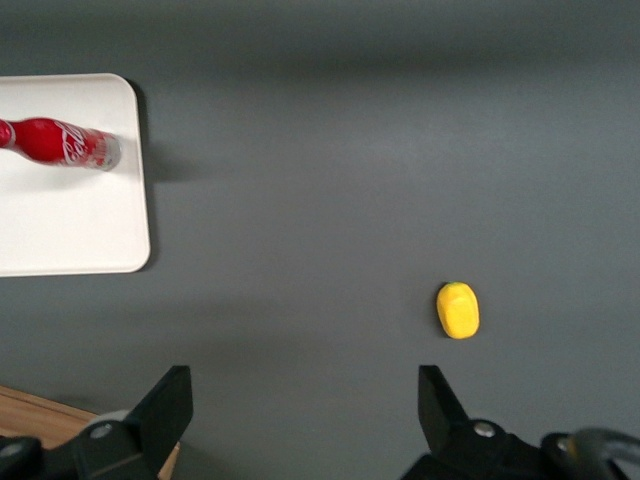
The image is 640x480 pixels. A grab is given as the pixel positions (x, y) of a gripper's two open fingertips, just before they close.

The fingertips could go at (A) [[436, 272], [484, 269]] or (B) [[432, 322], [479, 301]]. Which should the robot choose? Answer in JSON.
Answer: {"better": "B", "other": "misses"}

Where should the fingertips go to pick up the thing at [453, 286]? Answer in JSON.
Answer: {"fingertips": [[429, 310], [479, 303]]}

